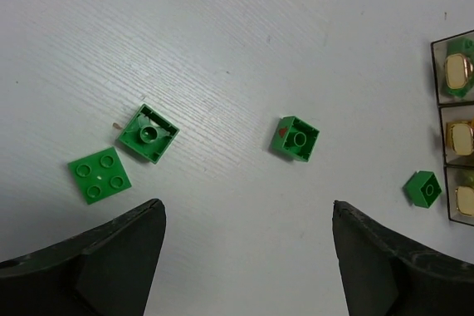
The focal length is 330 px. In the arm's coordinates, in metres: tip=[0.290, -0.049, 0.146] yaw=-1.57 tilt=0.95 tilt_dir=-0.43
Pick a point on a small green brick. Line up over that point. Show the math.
Small green brick: at (100, 176)
Where the gripper would land: (171, 184)
Offset right in the image ≈ -0.054 m
Offset up in the image ≈ 0.009 m
Image right, in the arm's axes = (cos(yaw), sin(yaw)) = (cos(-1.57), sin(-1.57)) = (0.001, -1.000)
Image up, in the arm's axes = (-sin(yaw), cos(yaw)) = (1.000, 0.001)
Move = offset right × image right + offset up × image up = -0.054 × (0.001, -1.000) + 0.009 × (1.000, 0.001) = (0.009, 0.054) m
Goal = tip + move = (0.290, -0.049) + (0.009, 0.054) = (0.299, 0.005) m
Distance to move = √(0.009² + 0.054²) = 0.055 m
Lined up already (within 0.02 m)? 0.055 ≥ 0.02, so no
